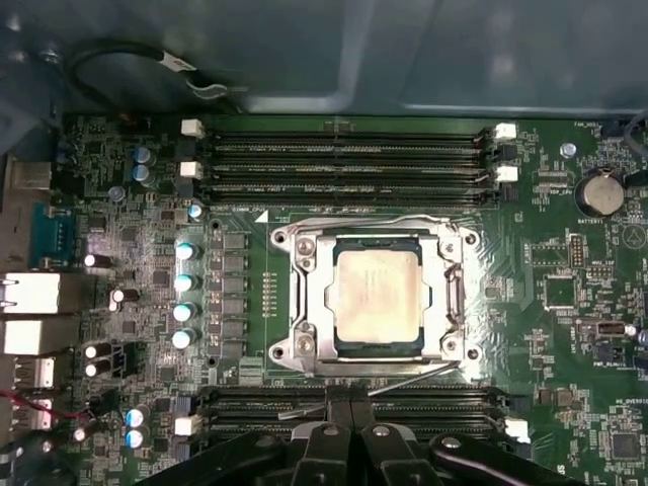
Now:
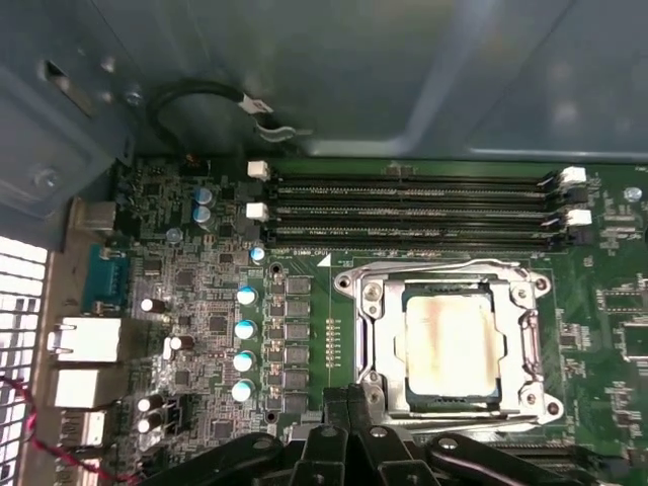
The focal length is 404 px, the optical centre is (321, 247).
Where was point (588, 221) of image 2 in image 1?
[514, 178]
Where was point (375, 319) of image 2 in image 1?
[307, 272]
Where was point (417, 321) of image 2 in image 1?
[347, 274]
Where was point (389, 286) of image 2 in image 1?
[321, 241]
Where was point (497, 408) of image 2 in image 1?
[420, 354]
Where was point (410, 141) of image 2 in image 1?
[344, 97]
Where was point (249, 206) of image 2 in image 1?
[183, 164]
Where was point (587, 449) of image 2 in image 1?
[502, 389]
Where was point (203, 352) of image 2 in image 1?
[147, 304]
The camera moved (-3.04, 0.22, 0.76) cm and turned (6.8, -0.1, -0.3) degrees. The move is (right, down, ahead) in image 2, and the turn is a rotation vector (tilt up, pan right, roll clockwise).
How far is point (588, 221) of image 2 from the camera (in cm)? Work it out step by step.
Match in image 1: (514, 178)
Lens distortion: small
Without the rotation = (514, 178) rotated by (-6.8, 0.1, 0.3) degrees = (513, 228)
Parallax in x = 513 - 588 = -75 px
Pixels from centre = 513 - 321 = 192 px
Depth = (focal length × move right - pixels from centre × move ahead) / parallax = (404 × (-3.04) - 192 × 0.76) / (-75) = (-1228.16 - 145.92) / (-75) = -1374.08 / (-75) = 18.3 cm
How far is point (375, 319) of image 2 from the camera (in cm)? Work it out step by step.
Match in image 1: (307, 272)
Lens distortion: small
Without the rotation = (307, 272) rotated by (-6.8, 0.1, 0.3) degrees = (307, 321)
Parallax in x = 307 - 375 = -68 px
Pixels from centre = 307 - 321 = -14 px
Depth = (focal length × move right - pixels from centre × move ahead) / parallax = (404 × (-3.04) - (-14) × 0.76) / (-68) = (-1228.16 - (-10.64)) / (-68) = -1217.52 / (-68) = 17.9 cm
